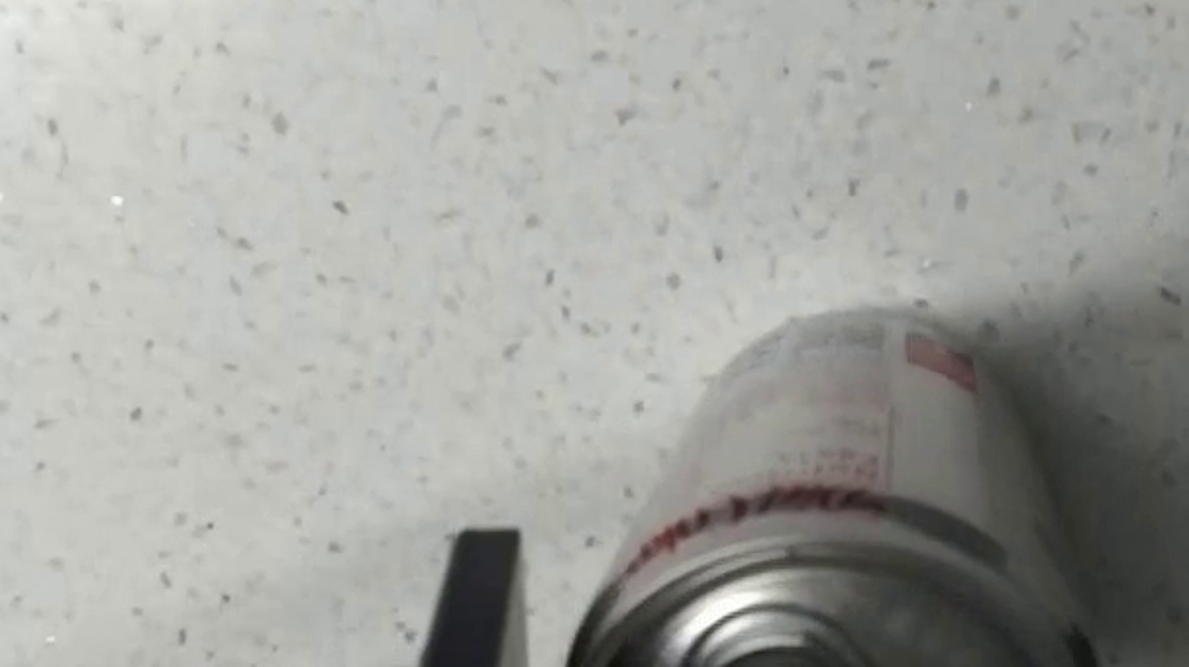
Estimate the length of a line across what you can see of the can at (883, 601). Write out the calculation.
True span ≈ 4.8 cm
Opposite edges: (585, 619), (1074, 590)
Span in pixels = √((1074 − 585)² + (619 − 590)²) = 490 px
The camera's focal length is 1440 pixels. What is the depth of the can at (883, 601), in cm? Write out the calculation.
Depth = focal length × true span ÷ span in pixels = 1440 × 4.8 ÷ 490 = 14.1 cm
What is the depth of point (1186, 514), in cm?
22.0
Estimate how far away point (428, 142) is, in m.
0.227
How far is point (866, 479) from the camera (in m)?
0.144
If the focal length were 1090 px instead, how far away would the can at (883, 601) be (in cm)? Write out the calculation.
Depth = focal length × true span ÷ span in pixels = 1090 × 4.8 ÷ 490 = 10.7 cm
